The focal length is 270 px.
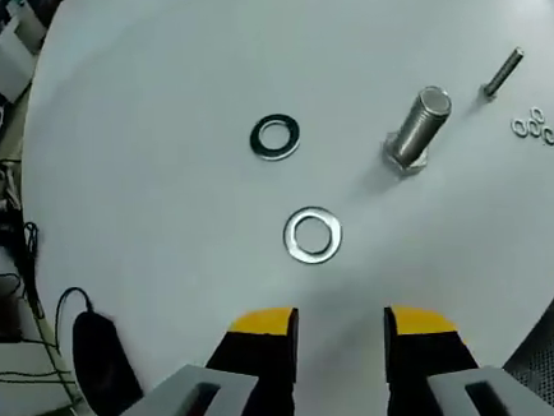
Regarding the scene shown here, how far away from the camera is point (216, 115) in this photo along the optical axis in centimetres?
19.8

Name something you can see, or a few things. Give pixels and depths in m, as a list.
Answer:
- darker washer (276, 135): 0.185 m
- white round table (193, 19): 0.240 m
- thin bolt (502, 73): 0.133 m
- silver washer (313, 235): 0.165 m
- thick threaded stud (419, 128): 0.117 m

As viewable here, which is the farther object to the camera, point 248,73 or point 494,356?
point 248,73

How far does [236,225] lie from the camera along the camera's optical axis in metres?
0.175

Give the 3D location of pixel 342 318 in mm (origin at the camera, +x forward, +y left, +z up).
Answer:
(150, -37, -67)

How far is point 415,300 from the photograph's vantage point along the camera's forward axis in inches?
5.67

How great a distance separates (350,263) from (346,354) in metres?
0.058

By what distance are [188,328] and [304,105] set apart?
6.99 inches

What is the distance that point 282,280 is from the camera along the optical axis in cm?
16.2

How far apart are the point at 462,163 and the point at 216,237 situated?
0.587 feet

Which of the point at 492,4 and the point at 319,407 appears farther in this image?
the point at 492,4

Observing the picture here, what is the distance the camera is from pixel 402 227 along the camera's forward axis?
0.156 m

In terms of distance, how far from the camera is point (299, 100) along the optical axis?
18.9 centimetres

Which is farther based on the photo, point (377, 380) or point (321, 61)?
point (321, 61)

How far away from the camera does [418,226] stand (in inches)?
6.06

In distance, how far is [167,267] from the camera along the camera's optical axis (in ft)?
0.581

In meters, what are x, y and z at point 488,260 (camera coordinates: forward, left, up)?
(0.139, -0.139, -0.039)

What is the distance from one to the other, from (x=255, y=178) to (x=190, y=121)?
77mm
